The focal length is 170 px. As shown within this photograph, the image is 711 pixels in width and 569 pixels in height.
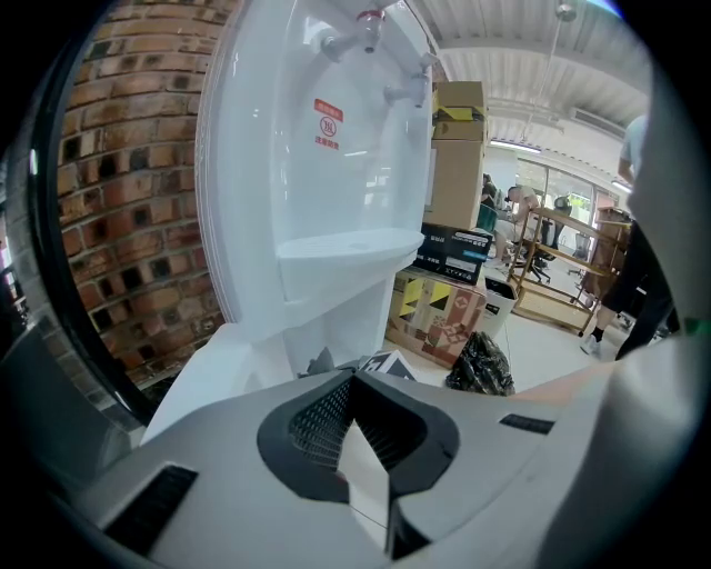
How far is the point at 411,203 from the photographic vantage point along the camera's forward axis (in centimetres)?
25.8

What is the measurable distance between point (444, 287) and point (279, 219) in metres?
0.41

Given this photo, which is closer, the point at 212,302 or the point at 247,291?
the point at 247,291

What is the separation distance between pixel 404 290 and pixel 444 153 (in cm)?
37.7

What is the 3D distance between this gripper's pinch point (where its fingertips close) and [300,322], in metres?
0.06

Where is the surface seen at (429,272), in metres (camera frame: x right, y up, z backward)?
(0.203, 0.023, -0.451)

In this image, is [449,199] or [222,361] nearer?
[222,361]

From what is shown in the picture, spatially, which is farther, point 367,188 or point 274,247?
point 367,188

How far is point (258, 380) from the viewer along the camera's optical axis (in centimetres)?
10.4

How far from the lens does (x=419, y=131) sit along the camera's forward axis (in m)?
0.20

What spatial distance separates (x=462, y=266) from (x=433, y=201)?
0.19m

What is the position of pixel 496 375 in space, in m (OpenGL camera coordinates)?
(0.412, -0.280, -0.375)

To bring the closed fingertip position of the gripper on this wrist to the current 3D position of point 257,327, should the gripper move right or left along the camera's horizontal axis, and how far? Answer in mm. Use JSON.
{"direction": "left", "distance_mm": 74}

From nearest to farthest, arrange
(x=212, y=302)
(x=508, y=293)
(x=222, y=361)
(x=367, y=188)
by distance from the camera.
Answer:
1. (x=222, y=361)
2. (x=367, y=188)
3. (x=212, y=302)
4. (x=508, y=293)

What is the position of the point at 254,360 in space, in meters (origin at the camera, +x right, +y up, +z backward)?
(-0.074, -0.057, -0.103)

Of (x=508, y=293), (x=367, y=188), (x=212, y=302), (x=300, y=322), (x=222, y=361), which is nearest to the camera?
(x=222, y=361)

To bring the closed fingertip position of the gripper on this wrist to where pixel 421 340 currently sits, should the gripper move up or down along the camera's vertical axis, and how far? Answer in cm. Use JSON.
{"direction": "down", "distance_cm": 13.4}

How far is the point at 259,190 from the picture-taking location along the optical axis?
73 millimetres

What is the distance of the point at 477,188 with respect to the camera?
32.2 cm

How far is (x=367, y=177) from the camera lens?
17.7 cm

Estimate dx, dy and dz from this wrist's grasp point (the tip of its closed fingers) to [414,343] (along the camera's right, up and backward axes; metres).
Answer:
(0.178, -0.150, -0.397)

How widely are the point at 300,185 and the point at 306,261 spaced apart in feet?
0.22

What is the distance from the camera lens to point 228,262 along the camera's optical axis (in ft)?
0.26

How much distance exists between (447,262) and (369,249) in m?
0.39

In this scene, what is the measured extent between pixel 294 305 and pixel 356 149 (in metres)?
0.17

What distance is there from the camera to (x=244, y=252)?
0.259ft

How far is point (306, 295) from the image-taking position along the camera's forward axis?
11.7cm
